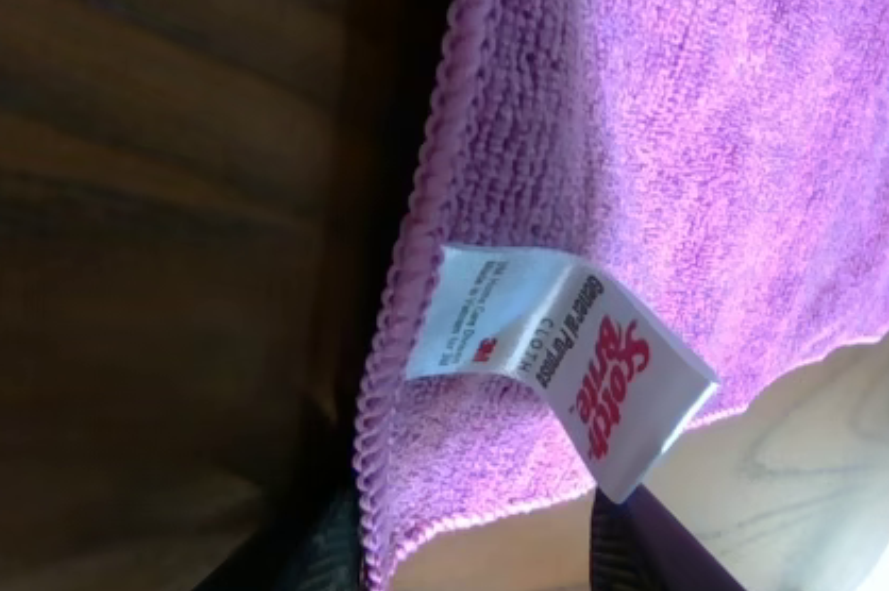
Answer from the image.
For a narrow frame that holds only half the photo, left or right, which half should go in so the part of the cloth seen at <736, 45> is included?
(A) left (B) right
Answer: B
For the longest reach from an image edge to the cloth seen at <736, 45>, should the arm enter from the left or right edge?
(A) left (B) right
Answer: A
